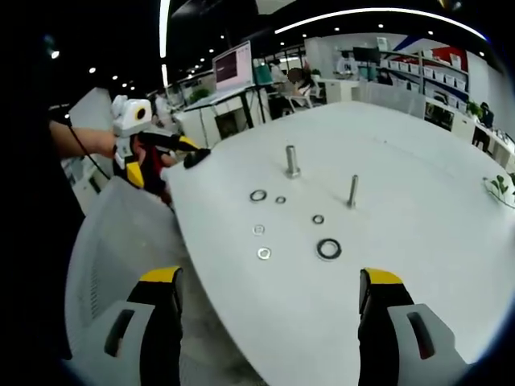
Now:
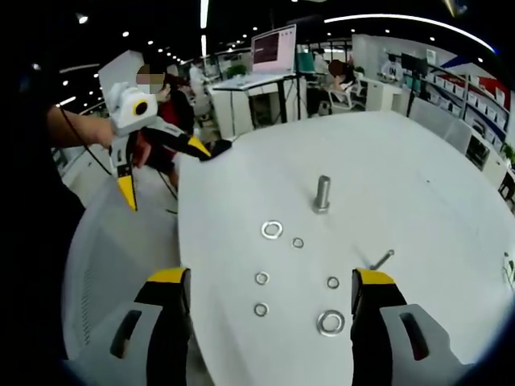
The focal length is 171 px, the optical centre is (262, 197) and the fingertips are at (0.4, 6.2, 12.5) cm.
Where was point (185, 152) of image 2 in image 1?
[177, 149]
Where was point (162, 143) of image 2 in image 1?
[156, 145]
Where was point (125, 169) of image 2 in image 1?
[132, 158]
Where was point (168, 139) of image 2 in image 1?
[161, 140]
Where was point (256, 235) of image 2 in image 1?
[245, 202]
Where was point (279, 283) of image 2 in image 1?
[273, 231]
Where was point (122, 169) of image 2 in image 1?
[129, 158]
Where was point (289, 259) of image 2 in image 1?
[276, 212]
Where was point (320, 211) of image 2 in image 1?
[294, 176]
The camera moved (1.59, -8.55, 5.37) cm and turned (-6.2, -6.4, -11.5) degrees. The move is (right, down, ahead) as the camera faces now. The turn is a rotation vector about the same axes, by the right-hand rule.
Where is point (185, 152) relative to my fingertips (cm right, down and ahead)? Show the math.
Same point in image 1: (177, 149)
Lens distortion: too large to triangulate
Estimated depth ~ 26.5 cm
Right of the camera ~ -13.3 cm
Down from the camera ~ -7.8 cm
From the fingertips = (right, down, depth) - fingertips = (-13.3, -7.8, 26.5) - (0.4, 6.2, 12.5) = (-13.7, -14.0, 14.0) cm
Would closing now pinch that exact spot? no
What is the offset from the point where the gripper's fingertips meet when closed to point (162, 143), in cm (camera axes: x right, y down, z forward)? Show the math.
Same point in image 1: (156, 145)
Lens distortion: too large to triangulate
Estimated depth ~ 25.2 cm
Right of the camera ~ -17.5 cm
Down from the camera ~ -9.5 cm
From the fingertips = (right, down, depth) - fingertips = (-17.5, -9.5, 25.2) - (0.4, 6.2, 12.5) = (-17.9, -15.7, 12.7) cm
Would closing now pinch that exact spot? no
